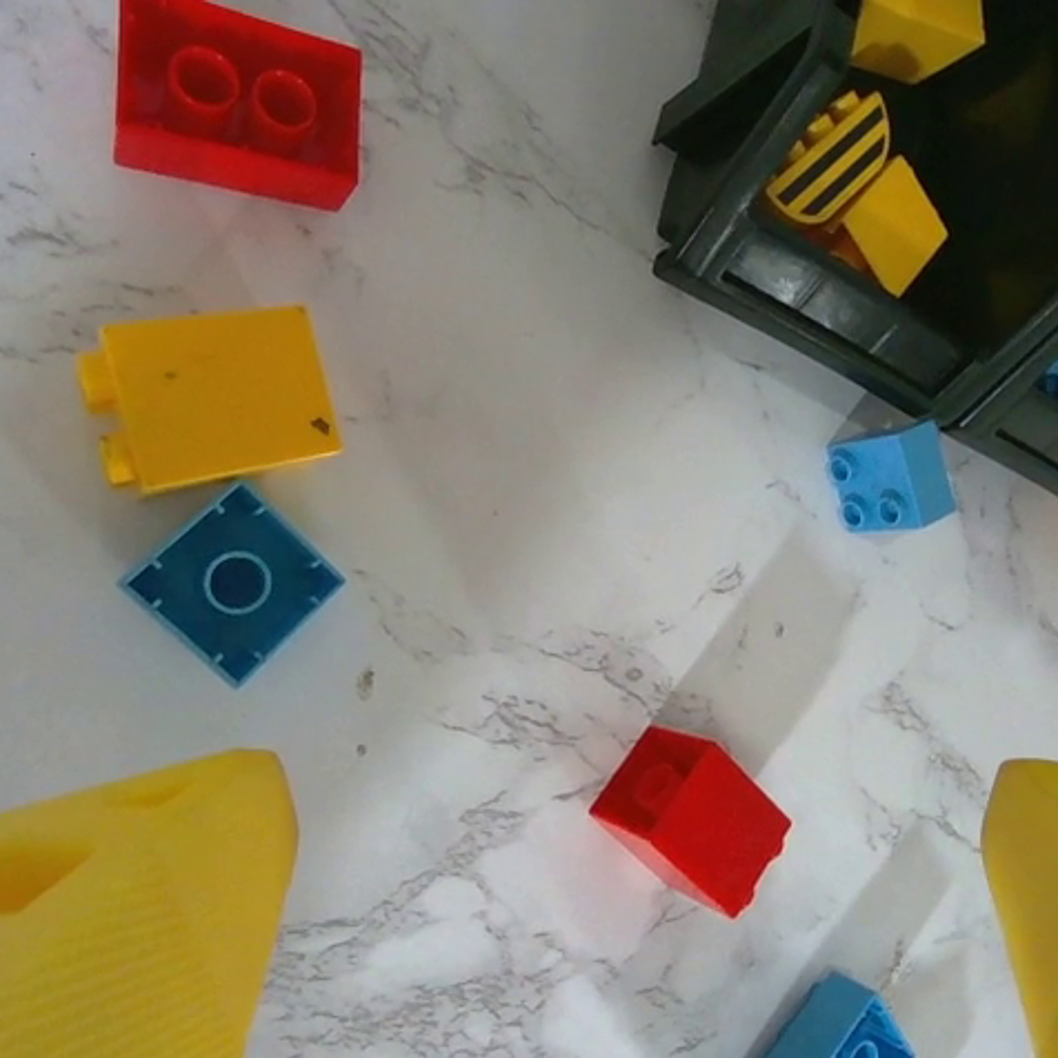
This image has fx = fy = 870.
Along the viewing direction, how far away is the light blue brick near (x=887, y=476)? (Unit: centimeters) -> 28.3
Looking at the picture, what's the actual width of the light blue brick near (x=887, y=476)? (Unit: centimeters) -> 3.6
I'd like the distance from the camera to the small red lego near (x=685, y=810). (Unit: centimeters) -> 22.6
